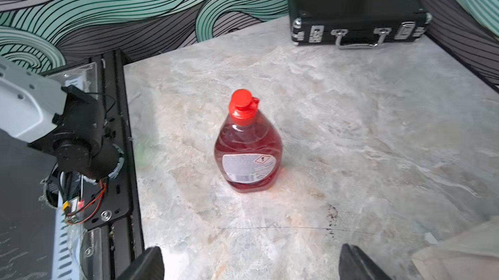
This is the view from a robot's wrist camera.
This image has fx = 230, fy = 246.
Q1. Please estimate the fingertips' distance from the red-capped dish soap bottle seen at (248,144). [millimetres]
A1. 162 millimetres away.

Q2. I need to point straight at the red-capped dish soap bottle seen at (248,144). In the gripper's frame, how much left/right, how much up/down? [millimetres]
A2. It's 1 millimetre right and 39 millimetres down in the gripper's frame.

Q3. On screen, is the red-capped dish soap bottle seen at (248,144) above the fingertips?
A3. Yes.

